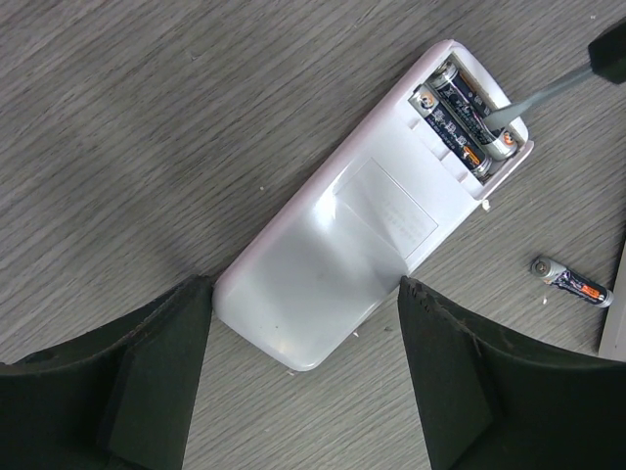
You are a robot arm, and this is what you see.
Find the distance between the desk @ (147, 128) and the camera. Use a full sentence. Along the camera's viewing axis, the desk @ (147, 128) is 13.5 cm out.
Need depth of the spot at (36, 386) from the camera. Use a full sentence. The estimated depth of the spot at (36, 386) from the camera is 5.2 cm.
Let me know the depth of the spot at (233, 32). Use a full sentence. Seen from the camera, the spot at (233, 32) lies at a depth of 13.0 cm.
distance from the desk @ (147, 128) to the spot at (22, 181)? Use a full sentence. The actual distance between the desk @ (147, 128) and the spot at (22, 181) is close to 4.7 cm.
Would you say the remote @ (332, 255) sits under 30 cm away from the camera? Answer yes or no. Yes
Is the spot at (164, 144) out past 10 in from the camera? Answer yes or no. No
